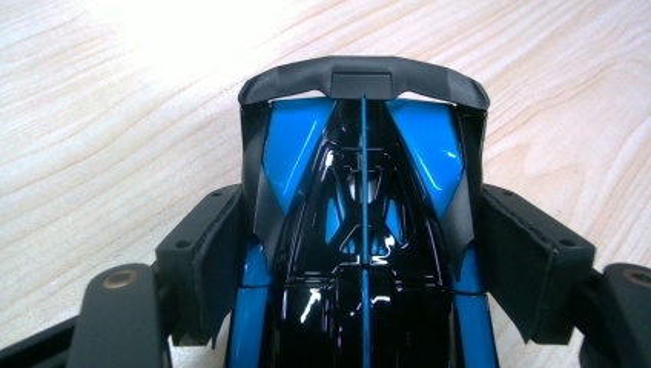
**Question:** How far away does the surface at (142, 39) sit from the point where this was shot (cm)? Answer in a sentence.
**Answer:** The camera is 14.8 centimetres from the surface at (142, 39).

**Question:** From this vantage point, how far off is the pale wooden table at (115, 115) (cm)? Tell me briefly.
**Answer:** 13.0 centimetres, roughly.

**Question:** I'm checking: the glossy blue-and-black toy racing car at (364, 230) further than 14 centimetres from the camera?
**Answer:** no

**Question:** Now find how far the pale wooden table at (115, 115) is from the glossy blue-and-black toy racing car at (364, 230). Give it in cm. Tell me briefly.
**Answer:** Roughly 11.2 centimetres.

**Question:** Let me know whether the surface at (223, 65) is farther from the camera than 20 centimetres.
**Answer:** no

